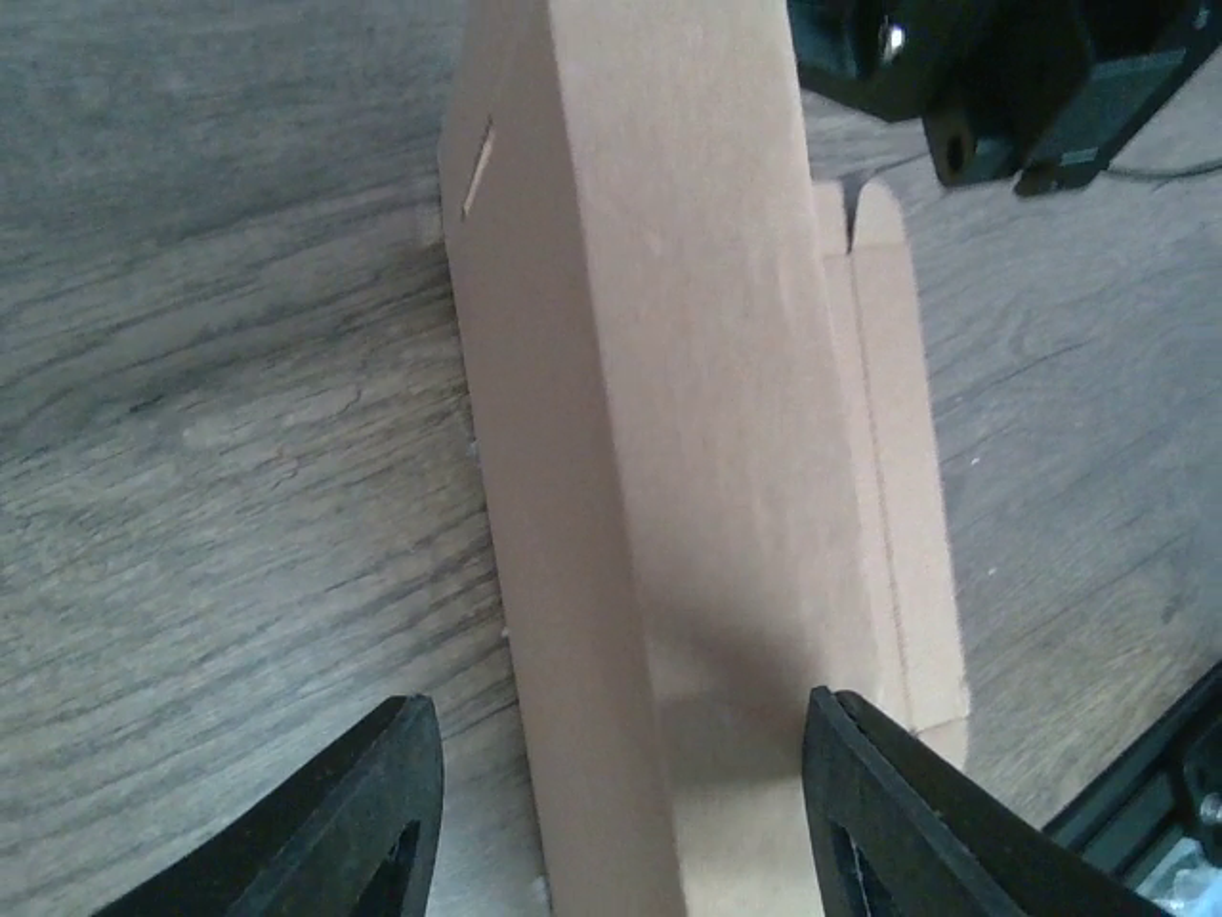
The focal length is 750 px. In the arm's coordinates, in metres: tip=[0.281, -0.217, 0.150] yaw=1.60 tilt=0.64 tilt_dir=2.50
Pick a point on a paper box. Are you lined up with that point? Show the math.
Paper box: at (688, 478)
Where the gripper would land if lowered straight down: (424, 608)
Error right in the picture ≈ 0.010 m
Error up in the picture ≈ 0.033 m
Picture right, in the arm's axes = (cos(yaw), sin(yaw)) = (cos(1.60), sin(1.60)) = (-0.029, 1.000)
Picture up, in the arm's axes = (-sin(yaw), cos(yaw)) = (-1.000, -0.029)
Move = error right × picture right + error up × picture up = 0.010 × (-0.029, 1.000) + 0.033 × (-1.000, -0.029) = (-0.033, 0.009) m
Target = tip + move = (0.281, -0.217) + (-0.033, 0.009) = (0.248, -0.208) m
Distance to move = √((-0.033)² + 0.009²) = 0.034 m
Lined up (within 0.02 m)? 0.034 ≥ 0.02, so no
